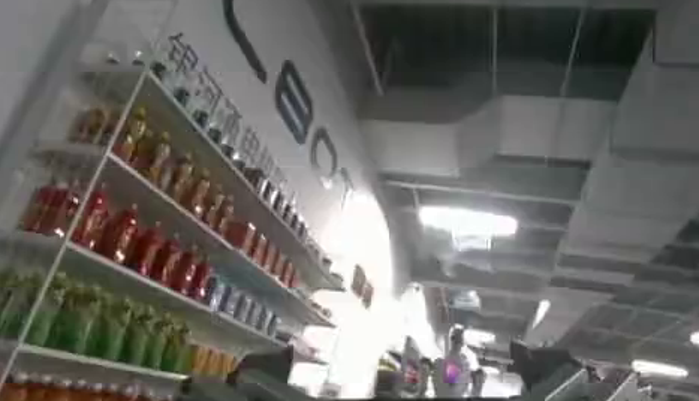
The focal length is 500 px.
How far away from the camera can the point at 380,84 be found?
5020 millimetres

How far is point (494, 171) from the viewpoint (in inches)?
235.24

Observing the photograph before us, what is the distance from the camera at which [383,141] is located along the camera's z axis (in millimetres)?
5448

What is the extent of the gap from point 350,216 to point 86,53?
3.63 metres

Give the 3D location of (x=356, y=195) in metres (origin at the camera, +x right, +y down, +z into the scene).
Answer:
(0.088, -0.050, 5.466)

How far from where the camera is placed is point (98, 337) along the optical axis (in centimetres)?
181.8

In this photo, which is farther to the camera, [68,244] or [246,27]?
[246,27]

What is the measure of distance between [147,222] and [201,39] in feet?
3.42

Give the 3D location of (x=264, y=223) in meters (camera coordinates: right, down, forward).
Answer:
(-0.509, 0.144, 3.028)

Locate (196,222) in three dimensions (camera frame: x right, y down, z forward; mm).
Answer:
(-643, 95, 2144)

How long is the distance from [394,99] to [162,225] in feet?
11.19

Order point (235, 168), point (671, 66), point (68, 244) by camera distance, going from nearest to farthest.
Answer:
point (68, 244) < point (235, 168) < point (671, 66)

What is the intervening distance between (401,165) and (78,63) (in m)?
4.27

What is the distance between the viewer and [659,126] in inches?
155.62

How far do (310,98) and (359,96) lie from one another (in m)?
1.21

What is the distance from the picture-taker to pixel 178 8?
2478 millimetres

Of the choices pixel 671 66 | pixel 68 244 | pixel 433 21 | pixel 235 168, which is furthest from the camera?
pixel 433 21

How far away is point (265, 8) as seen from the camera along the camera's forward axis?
3.22 metres

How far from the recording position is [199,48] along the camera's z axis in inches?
104.50

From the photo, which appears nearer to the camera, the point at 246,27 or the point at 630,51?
the point at 246,27

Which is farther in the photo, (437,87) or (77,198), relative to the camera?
(437,87)

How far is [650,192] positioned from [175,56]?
4572 millimetres

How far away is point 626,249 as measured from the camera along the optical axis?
5996mm
